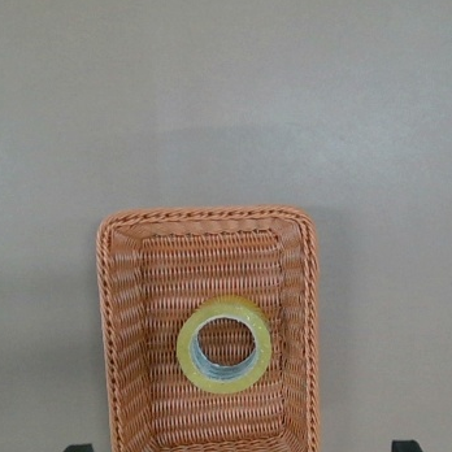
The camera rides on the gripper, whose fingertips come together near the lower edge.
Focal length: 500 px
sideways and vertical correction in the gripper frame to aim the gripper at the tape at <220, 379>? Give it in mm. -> 54mm to the left, 124mm down
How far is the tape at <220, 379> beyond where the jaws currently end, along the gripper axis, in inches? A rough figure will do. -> 17in
